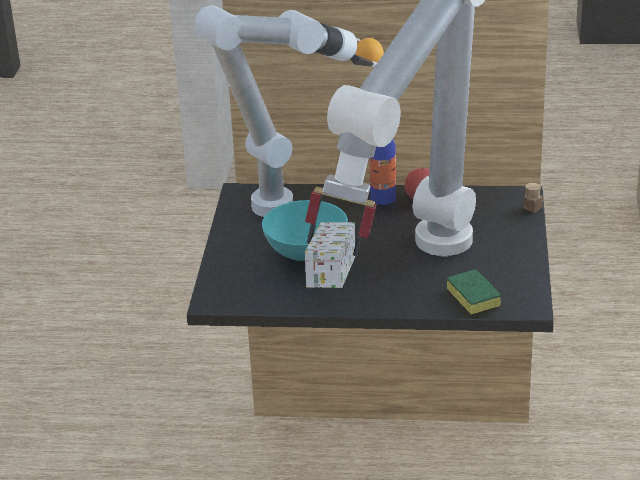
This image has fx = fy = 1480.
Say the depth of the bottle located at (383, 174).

333 centimetres

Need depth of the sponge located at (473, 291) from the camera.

301 centimetres

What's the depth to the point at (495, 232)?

325 centimetres

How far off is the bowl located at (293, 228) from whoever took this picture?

326 centimetres

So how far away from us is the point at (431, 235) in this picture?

318 centimetres

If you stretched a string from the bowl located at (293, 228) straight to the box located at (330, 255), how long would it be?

54 centimetres

